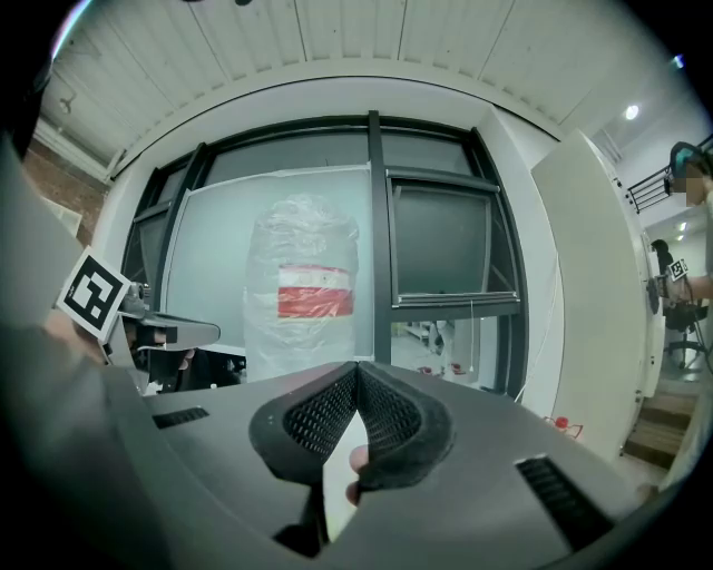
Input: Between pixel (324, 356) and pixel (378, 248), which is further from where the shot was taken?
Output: Pixel (378, 248) lies farther out.
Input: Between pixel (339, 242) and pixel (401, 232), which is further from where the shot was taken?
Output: Pixel (401, 232) lies farther out.
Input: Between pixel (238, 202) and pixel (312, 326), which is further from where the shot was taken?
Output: Pixel (238, 202) lies farther out.
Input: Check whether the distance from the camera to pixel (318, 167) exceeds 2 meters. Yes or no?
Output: no
